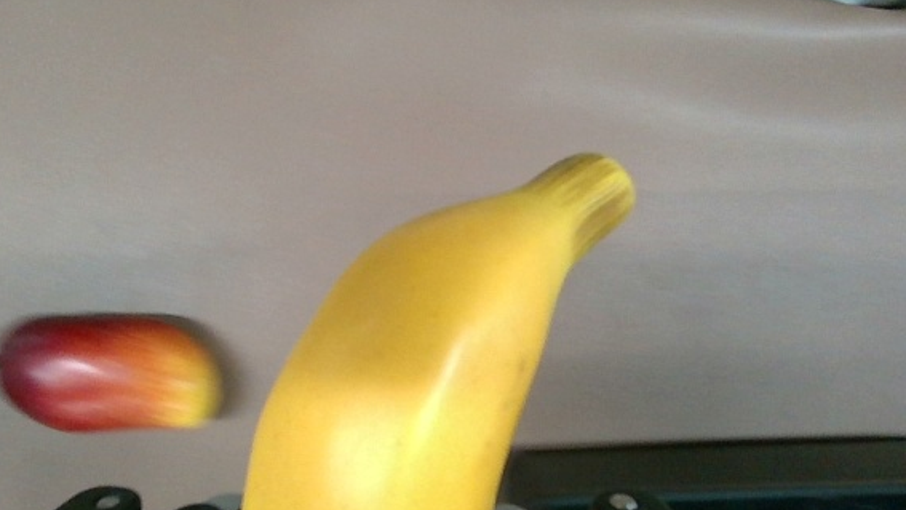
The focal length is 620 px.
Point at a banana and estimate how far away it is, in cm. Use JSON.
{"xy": [392, 408], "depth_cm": 9.4}
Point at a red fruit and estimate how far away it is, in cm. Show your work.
Position in the image: (77, 371)
Opposite edges: (107, 315), (107, 429)
Apparent span = 429 - 315 = 114 px
True span ~ 6.1 cm
Depth = focal length * true span / apparent span = 620 * 6.1 / 114 = 33.2 cm
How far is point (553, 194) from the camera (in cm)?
13.5
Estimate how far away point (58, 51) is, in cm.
38.0
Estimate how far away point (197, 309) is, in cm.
37.6
